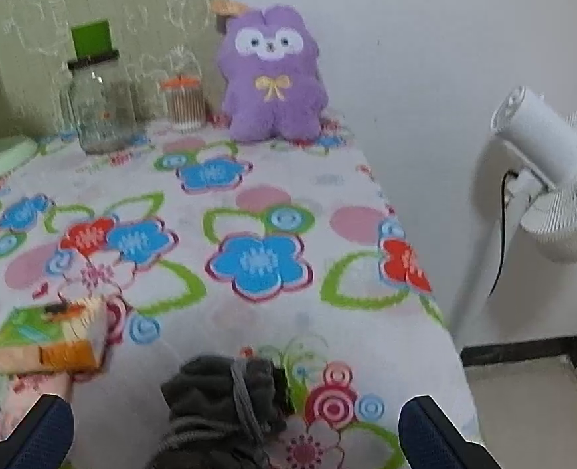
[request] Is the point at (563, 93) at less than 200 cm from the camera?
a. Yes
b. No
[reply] a
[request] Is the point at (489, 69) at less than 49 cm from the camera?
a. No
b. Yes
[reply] a
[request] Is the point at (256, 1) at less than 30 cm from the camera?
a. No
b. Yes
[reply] a
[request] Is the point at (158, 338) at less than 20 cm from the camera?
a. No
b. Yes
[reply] a
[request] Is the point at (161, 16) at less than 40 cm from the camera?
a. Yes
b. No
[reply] b
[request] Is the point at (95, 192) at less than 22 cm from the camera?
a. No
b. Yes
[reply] a
